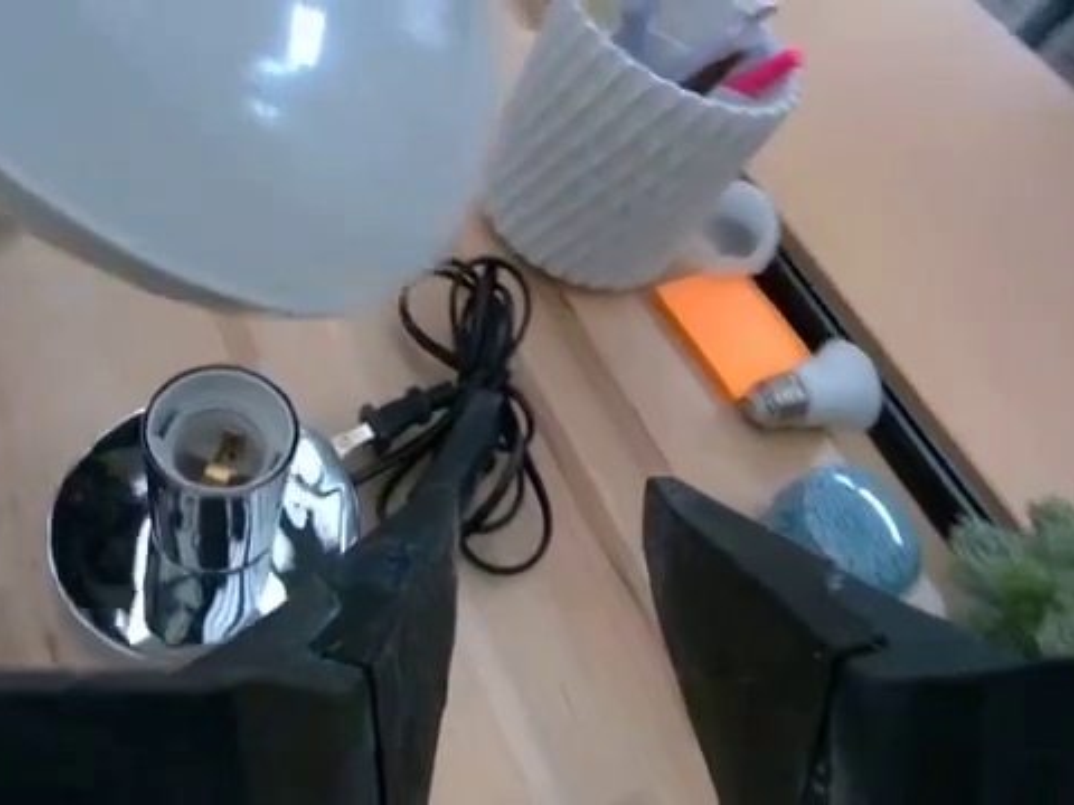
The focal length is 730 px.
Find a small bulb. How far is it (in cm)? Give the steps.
Pixel: (828, 394)
Edges: (762, 382), (880, 385)
Span in pixels = sqrt((880 - 762)^2 + (385 - 382)^2) = 118 px
True span ≈ 5.8 cm
Distance from the camera = focal length * true span / span in pixels = 730 * 5.8 / 118 = 35.9 cm
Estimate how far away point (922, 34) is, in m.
0.84
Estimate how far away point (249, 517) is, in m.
0.21
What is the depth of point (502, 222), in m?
0.38
